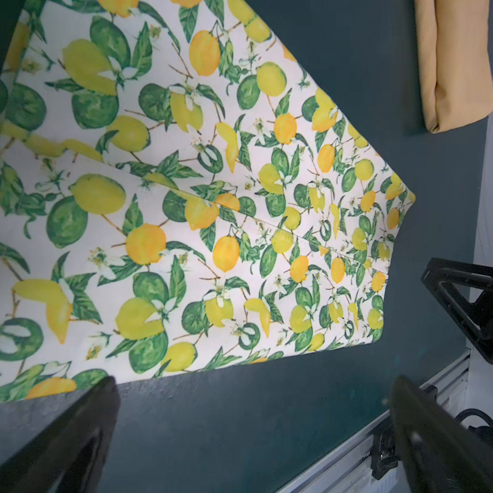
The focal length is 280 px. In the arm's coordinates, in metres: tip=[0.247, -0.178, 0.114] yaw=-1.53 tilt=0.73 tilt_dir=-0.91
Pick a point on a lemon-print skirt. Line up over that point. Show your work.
Lemon-print skirt: pixel (187, 206)
Where the gripper would land: (156, 317)
Gap right in the image ~ 0.021 m
Gap up in the image ~ 0.065 m
Image right, in the arm's axes = (cos(yaw), sin(yaw)) = (cos(-1.53), sin(-1.53)) = (0.041, -0.999)
Image up, in the arm's axes = (-sin(yaw), cos(yaw)) = (0.999, 0.041)
Move = gap right * image right + gap up * image up = 0.021 * (0.041, -0.999) + 0.065 * (0.999, 0.041) = (0.066, -0.018) m
New position = tip + move = (0.247, -0.178) + (0.066, -0.018) = (0.313, -0.196) m
Distance to move = sqrt(0.066**2 + (-0.018)**2) = 0.068 m
Lined up already (within 0.02 m)? 0.068 >= 0.02, so no
